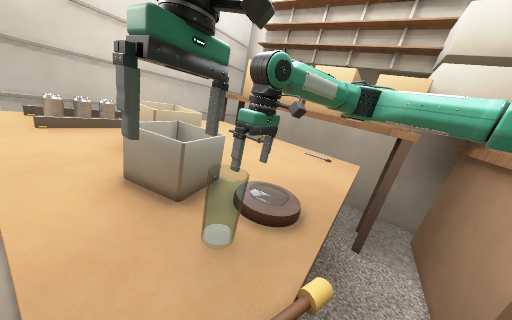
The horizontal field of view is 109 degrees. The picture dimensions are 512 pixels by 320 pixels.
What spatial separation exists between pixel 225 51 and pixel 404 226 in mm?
2636

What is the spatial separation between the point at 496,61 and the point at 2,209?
88.81 inches

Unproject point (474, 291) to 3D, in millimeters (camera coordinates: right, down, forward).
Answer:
(1052, 633, 878)

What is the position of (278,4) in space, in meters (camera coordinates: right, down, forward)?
(0.262, -1.810, 2.122)

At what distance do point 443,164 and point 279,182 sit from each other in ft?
6.756

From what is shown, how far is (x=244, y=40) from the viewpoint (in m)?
2.552

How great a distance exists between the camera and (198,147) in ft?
1.539

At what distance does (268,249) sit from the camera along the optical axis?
14.96 inches

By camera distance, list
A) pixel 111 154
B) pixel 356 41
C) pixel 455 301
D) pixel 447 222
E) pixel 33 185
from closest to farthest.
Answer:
1. pixel 33 185
2. pixel 111 154
3. pixel 455 301
4. pixel 447 222
5. pixel 356 41

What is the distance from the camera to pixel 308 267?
0.358m

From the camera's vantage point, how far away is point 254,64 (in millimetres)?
376

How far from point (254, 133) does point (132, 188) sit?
36.3cm

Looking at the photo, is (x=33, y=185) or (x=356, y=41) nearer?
(x=33, y=185)

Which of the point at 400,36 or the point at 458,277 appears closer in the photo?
the point at 458,277

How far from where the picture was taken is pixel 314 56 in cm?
206.5

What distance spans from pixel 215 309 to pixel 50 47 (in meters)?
1.867

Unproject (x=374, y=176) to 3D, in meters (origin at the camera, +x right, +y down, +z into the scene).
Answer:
(1.389, 0.193, 2.137)

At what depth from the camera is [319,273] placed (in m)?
1.241

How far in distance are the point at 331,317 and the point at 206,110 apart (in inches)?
92.38

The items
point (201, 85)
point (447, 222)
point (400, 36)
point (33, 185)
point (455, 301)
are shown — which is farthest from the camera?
point (201, 85)

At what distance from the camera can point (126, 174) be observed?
50.4 cm

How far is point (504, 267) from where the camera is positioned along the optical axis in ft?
2.566

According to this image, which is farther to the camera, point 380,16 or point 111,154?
point 380,16
